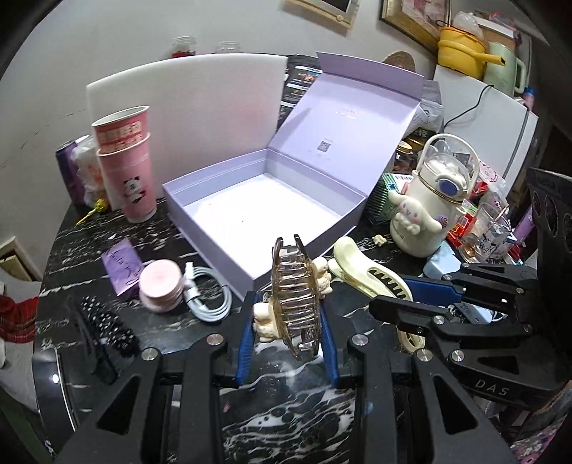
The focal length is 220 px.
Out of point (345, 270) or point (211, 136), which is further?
point (211, 136)

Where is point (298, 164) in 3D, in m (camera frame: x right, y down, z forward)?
(0.025, -0.138, 0.376)

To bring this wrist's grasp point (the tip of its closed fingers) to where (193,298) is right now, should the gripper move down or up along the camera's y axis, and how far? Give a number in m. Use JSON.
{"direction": "down", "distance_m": 0.026}

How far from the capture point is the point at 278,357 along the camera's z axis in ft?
0.645

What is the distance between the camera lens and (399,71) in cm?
24.9

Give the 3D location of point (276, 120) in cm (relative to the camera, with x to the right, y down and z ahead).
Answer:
(-1.7, -23.5, 37.9)

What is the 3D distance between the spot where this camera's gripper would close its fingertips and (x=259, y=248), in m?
0.169

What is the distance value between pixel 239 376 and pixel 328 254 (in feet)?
0.820

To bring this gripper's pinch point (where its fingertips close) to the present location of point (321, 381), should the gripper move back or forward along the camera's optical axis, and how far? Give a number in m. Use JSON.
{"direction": "forward", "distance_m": 0.051}

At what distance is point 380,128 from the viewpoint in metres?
0.307

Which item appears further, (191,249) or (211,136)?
(211,136)

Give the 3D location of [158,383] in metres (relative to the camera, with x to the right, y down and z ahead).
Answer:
(-0.044, 0.049, 0.055)

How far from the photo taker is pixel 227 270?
0.231m

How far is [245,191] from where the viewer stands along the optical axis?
38.7 cm

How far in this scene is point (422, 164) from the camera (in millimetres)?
258

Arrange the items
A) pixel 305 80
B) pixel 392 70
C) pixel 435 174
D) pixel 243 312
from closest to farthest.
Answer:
pixel 243 312
pixel 435 174
pixel 392 70
pixel 305 80

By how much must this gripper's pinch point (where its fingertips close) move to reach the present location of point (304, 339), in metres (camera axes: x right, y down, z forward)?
(0.010, 0.013, -0.032)

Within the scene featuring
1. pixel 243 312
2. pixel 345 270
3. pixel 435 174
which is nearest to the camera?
pixel 243 312

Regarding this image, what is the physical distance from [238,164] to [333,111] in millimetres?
203

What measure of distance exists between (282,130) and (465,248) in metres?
0.438

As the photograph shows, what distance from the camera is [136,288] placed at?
0.707 ft

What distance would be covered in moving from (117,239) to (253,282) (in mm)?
256

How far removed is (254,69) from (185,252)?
31.2 centimetres

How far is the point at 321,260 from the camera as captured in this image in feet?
0.361

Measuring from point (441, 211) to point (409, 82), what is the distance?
234mm

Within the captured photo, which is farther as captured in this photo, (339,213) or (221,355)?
(339,213)

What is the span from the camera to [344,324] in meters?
0.090
